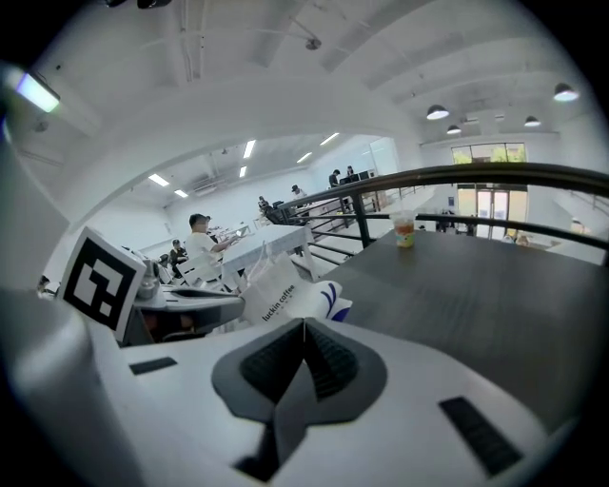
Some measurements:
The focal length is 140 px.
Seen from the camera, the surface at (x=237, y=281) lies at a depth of 111.2 cm.
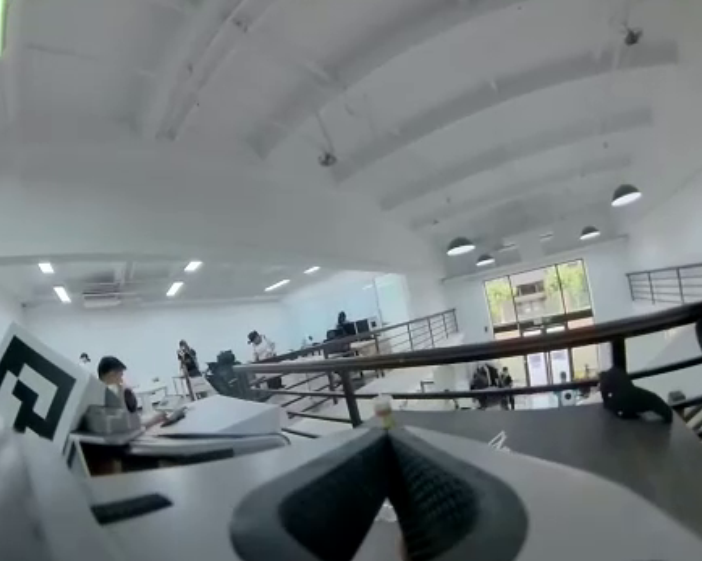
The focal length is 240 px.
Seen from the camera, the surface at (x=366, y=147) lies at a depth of 359.7 cm.
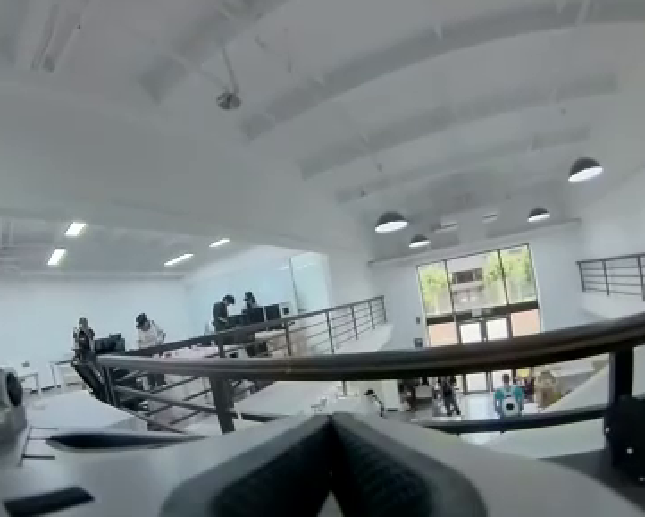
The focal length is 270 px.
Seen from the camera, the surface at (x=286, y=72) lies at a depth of 280.7 cm.
